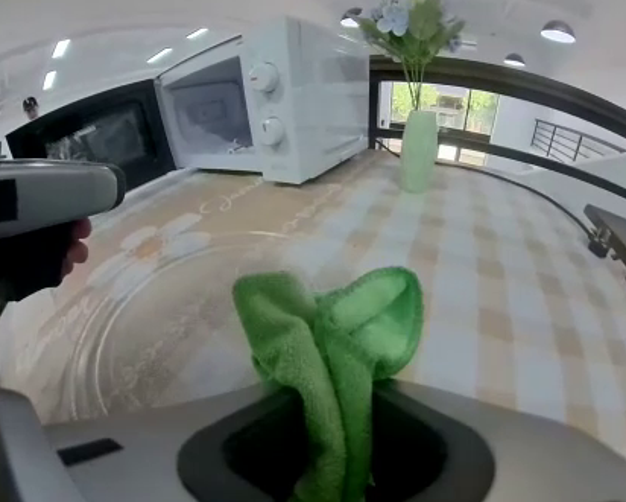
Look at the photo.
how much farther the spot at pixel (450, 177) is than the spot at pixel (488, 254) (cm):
19.9
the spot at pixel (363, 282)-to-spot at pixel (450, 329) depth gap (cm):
3.3
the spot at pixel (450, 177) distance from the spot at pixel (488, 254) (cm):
26.6
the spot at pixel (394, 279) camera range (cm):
11.0
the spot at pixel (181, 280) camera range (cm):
21.4
